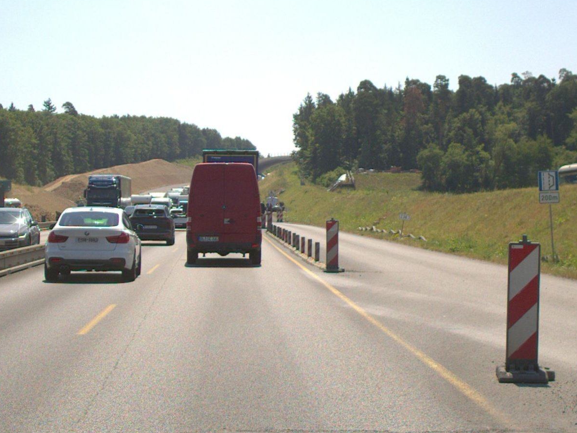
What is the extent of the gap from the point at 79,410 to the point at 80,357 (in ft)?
14.1

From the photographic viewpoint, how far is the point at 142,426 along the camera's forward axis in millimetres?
11375

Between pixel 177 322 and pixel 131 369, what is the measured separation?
19.7 ft

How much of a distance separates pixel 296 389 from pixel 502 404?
1849 mm

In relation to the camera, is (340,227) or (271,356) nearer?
(271,356)

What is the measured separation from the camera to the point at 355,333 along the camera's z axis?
65.3 ft

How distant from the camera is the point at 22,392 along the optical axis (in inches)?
529

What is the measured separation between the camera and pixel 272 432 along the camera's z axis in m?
11.2

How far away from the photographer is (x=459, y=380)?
14859mm

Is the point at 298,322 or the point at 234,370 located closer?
the point at 234,370

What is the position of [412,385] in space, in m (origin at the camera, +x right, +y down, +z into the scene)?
(1.07, 1.45, 14.35)

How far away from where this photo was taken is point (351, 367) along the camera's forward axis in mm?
15784

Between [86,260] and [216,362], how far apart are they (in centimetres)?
1617

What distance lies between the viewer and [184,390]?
13657mm

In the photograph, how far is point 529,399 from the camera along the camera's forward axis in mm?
13483

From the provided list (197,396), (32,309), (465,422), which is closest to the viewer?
(465,422)

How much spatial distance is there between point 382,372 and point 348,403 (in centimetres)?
241

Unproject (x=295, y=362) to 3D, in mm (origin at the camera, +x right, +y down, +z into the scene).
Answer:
(65, 1421, 16284)

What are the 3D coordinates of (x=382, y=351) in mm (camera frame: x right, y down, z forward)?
(992, 1422, 17601)

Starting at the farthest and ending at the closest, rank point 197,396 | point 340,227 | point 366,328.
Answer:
point 340,227
point 366,328
point 197,396

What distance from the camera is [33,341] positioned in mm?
18360

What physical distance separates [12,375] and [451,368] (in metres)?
4.09

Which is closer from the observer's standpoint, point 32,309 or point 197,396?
point 197,396
